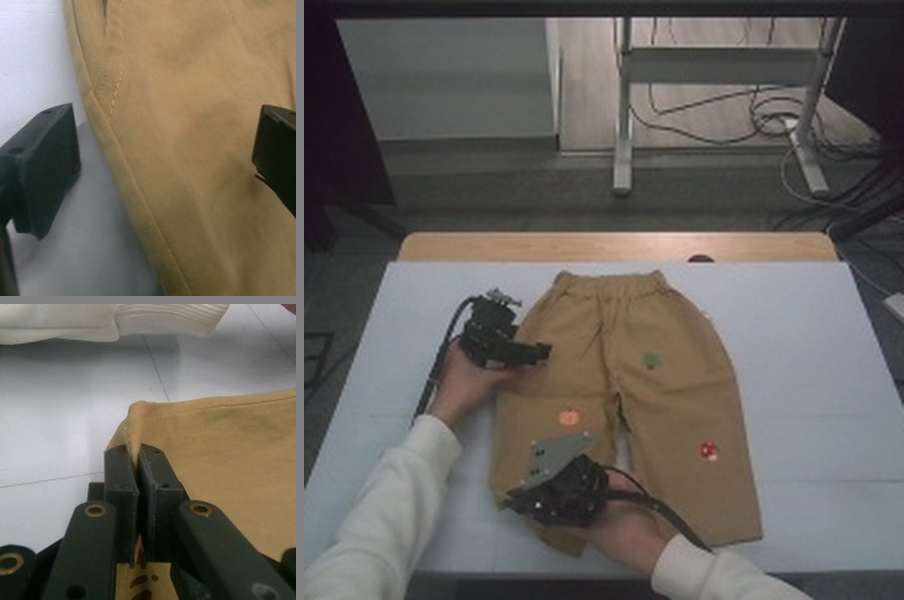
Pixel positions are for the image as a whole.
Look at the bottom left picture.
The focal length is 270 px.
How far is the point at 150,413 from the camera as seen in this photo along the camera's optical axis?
15.1 cm

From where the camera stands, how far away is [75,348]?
0.189 metres

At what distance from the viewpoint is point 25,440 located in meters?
0.144

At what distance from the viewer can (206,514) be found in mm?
72

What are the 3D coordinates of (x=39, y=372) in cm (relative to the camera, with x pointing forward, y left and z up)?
(17.3, 7.3, 5.4)

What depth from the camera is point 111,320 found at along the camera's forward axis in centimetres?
16.2

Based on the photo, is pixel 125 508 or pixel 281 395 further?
pixel 281 395

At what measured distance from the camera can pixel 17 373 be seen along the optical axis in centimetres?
17.1

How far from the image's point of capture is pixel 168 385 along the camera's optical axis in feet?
0.583

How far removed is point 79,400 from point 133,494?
0.105 metres

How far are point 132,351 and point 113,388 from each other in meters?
0.039

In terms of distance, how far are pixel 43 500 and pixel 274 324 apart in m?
0.216

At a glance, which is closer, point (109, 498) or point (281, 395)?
point (109, 498)

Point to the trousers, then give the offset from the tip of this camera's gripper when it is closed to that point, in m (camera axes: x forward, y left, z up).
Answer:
(264, 457), offset (0.036, -0.068, 0.004)

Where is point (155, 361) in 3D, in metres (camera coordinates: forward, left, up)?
(0.190, -0.005, 0.063)

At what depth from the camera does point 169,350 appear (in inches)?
7.78

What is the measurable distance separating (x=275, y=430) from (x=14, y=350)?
0.593 feet

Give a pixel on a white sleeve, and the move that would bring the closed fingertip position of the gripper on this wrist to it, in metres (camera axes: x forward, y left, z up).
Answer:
[31, 319], offset (0.035, 0.059, 0.084)

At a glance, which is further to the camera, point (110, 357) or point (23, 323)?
point (110, 357)
